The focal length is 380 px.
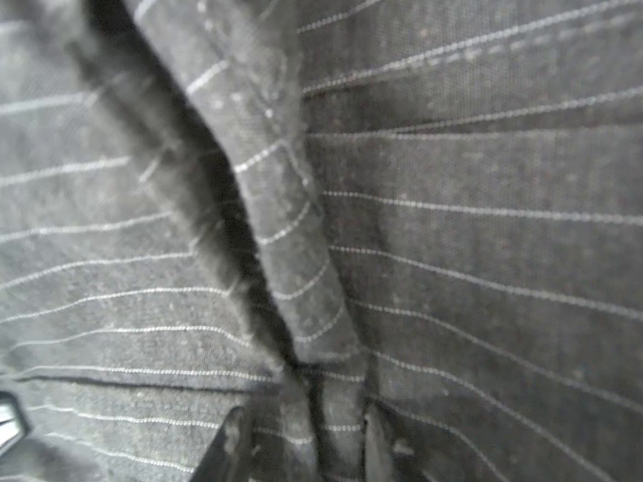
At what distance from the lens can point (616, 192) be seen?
0.212 feet

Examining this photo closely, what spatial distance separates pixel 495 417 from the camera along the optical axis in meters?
0.082

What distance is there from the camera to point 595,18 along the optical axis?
0.200ft

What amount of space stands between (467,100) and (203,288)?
0.230 ft

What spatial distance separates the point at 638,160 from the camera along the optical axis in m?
0.063

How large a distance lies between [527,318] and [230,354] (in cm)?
6.7

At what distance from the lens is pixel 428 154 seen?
0.076 m

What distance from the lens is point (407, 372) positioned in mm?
91

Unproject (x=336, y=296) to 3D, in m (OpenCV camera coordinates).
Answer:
(0.003, 0.012, 0.088)

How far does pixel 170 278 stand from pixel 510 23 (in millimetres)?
88

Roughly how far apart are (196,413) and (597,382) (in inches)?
3.59

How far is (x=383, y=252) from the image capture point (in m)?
0.087

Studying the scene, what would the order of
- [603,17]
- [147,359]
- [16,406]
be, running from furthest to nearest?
[16,406]
[147,359]
[603,17]

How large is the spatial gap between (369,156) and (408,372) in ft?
0.154

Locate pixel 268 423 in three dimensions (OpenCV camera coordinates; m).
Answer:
(-0.013, 0.041, 0.097)

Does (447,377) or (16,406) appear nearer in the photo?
(447,377)

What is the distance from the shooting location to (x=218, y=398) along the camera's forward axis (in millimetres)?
102

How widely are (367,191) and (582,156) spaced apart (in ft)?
0.127

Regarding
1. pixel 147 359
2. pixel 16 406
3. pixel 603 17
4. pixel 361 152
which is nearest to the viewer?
pixel 603 17

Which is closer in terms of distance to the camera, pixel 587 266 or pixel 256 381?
pixel 587 266

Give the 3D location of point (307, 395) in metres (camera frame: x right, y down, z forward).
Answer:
(-0.004, 0.034, 0.094)

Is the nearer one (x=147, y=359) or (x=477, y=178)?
(x=477, y=178)

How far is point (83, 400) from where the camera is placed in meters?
0.124
